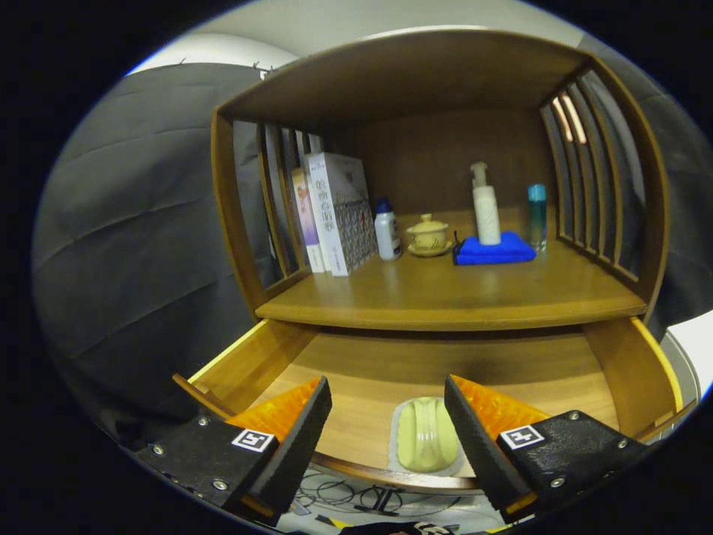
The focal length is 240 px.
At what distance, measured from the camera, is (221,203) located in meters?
0.296

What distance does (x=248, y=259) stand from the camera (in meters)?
0.347

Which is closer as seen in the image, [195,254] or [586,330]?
[586,330]

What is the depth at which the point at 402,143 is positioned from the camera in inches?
19.17

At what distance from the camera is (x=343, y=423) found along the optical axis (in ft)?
0.750

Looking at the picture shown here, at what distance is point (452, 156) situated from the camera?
0.456 metres

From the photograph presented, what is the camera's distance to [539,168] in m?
0.381

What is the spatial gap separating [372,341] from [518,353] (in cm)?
23.4

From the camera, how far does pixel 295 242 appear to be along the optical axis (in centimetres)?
45.7

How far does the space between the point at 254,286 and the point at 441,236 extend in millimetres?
331

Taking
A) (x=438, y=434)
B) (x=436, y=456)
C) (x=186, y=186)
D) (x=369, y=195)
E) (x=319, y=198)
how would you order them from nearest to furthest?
(x=436, y=456), (x=438, y=434), (x=319, y=198), (x=369, y=195), (x=186, y=186)

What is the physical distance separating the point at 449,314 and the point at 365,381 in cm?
16.1

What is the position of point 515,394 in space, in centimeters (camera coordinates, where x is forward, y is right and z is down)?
(20.2, 17.9, 17.0)

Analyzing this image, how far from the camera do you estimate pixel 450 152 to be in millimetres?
454

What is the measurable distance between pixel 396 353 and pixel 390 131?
0.533 m

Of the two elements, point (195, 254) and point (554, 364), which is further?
point (195, 254)

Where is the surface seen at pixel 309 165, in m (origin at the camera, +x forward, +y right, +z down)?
(0.385, -0.085, -0.200)

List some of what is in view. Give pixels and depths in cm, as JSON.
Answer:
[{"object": "teal-capped bottle", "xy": [536, 214], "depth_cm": 35.4}, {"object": "countertop stand upright books", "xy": [337, 210], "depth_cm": 40.5}, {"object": "small white bottle", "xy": [387, 232], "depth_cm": 44.5}, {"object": "pale green soap-like bar", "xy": [427, 435], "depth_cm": 17.0}, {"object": "saucer", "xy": [430, 254], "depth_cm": 43.6}, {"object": "folded blue cloth", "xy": [494, 250], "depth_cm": 35.1}]
